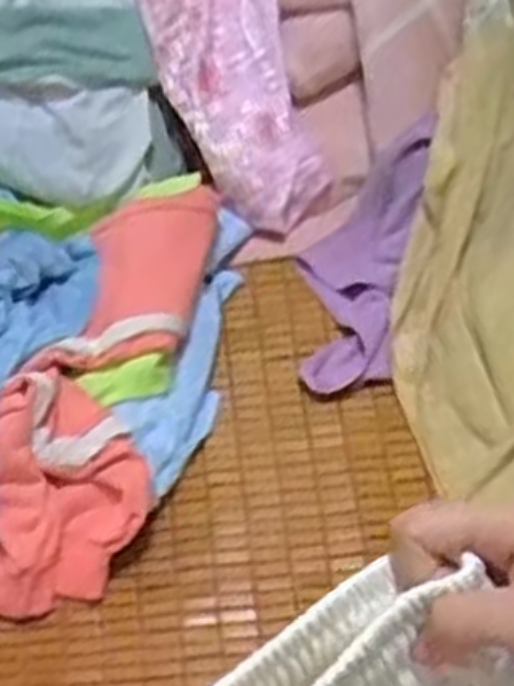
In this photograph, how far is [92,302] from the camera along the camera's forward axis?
108.8cm

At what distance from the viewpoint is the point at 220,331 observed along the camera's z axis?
1.12 m

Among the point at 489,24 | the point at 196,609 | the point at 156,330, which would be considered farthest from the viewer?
the point at 489,24

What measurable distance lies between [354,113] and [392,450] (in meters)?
0.36

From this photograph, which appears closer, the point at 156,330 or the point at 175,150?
the point at 156,330

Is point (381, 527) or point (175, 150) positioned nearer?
point (381, 527)

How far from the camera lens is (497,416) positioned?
1.05m

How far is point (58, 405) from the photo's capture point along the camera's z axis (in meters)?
1.00

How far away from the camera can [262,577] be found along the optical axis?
962 mm

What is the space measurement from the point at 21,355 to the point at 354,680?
687mm

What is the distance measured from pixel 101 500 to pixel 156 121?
0.44 m

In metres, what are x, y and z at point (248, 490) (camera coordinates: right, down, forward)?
(-0.008, 0.131, 1.026)

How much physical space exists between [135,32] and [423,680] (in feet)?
3.03

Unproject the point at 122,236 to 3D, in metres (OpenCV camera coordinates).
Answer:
(-0.127, -0.098, 1.121)

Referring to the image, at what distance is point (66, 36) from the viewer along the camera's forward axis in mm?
1177

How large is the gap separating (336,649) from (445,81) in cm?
85.0

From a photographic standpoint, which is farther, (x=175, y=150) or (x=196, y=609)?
(x=175, y=150)

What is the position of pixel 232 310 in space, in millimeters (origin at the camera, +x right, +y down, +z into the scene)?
(-25, -30, 1168)

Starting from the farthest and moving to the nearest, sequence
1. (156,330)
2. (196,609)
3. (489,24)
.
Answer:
(489,24) → (156,330) → (196,609)

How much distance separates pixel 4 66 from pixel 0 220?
0.15 m

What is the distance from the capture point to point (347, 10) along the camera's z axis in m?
1.23

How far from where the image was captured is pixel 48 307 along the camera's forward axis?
3.557 ft

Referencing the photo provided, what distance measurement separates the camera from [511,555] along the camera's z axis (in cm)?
41.0
